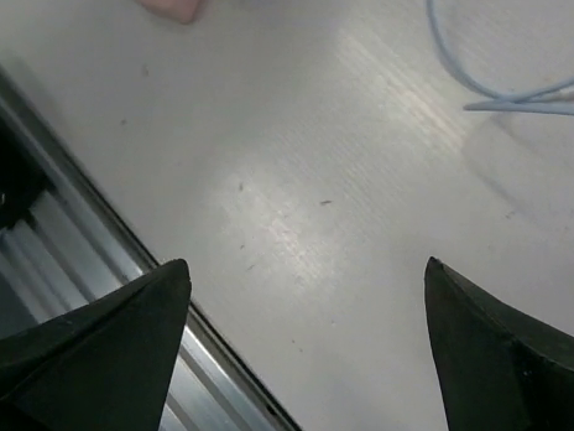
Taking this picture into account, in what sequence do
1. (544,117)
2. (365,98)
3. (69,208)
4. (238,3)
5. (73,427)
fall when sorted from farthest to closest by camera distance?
1. (69,208)
2. (238,3)
3. (365,98)
4. (544,117)
5. (73,427)

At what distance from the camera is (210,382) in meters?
0.321

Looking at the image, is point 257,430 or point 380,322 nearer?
point 380,322

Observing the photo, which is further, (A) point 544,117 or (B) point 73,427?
(A) point 544,117

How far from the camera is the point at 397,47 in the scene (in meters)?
0.293

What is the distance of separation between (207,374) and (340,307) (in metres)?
0.101

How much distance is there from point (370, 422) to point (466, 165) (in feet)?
0.533

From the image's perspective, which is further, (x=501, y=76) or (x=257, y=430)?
(x=257, y=430)

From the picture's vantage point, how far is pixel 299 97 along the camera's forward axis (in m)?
0.313

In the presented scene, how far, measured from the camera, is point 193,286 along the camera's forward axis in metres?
0.330

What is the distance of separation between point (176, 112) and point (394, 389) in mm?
231

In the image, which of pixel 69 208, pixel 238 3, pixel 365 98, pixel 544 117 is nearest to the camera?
pixel 544 117

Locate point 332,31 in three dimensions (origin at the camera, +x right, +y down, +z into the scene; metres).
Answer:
(0.029, -0.117, 0.308)

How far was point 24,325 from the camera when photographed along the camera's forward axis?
1.221ft

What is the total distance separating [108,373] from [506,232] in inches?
9.16

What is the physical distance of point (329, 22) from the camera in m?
0.309

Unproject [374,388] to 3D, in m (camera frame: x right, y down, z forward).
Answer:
(0.052, 0.103, 0.286)

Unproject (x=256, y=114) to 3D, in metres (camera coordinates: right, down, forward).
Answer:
(-0.020, -0.066, 0.322)

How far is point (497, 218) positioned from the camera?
26.9 centimetres

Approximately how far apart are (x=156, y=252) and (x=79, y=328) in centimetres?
25.2

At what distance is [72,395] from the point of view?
0.086 meters

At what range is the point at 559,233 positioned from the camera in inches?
10.13

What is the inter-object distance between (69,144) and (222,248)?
147 mm
